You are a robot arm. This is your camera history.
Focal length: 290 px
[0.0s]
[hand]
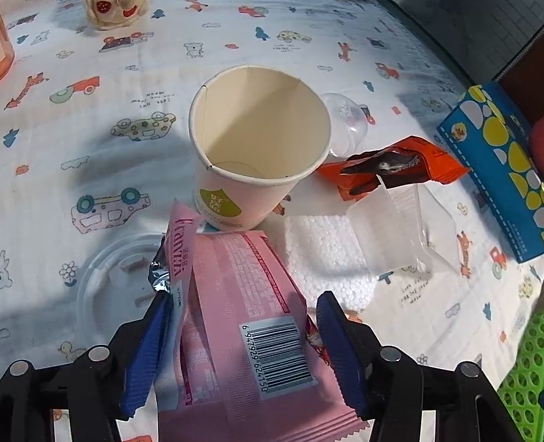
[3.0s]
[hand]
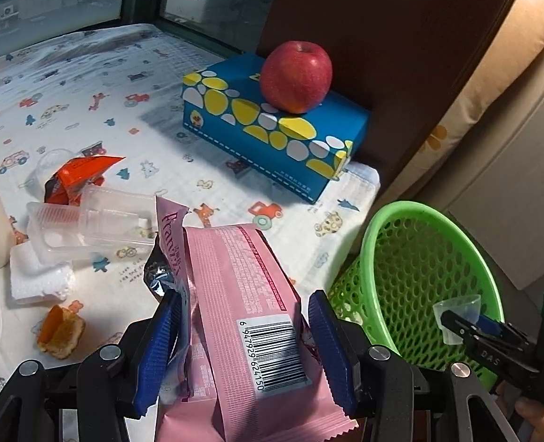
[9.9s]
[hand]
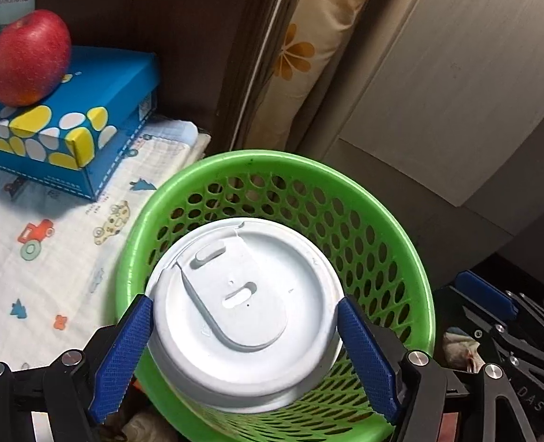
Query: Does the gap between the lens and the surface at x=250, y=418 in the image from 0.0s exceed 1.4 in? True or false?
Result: true
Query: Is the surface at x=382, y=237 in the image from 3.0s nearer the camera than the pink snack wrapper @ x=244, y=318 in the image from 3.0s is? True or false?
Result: false
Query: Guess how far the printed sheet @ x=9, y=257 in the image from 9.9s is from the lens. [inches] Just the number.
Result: 7.1
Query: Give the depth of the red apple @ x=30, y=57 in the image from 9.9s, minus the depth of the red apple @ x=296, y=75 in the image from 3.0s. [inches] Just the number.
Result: -5.5
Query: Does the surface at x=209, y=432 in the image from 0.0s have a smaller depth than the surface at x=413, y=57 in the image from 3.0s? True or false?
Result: true
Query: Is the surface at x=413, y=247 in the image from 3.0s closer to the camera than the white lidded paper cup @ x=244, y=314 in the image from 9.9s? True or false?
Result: false
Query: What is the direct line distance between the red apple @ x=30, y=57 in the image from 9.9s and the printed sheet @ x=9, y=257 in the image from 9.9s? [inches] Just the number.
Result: 7.0
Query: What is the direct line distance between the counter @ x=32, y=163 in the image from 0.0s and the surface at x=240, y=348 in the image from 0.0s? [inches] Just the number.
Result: 7.7
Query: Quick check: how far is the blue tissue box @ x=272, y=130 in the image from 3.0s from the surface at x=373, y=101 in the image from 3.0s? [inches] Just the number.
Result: 7.4
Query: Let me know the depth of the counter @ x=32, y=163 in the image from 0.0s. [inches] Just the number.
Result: 6.2
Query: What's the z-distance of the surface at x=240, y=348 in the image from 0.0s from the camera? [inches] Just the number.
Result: 4.0
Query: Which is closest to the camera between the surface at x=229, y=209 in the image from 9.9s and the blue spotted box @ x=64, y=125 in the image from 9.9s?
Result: blue spotted box @ x=64, y=125 in the image from 9.9s
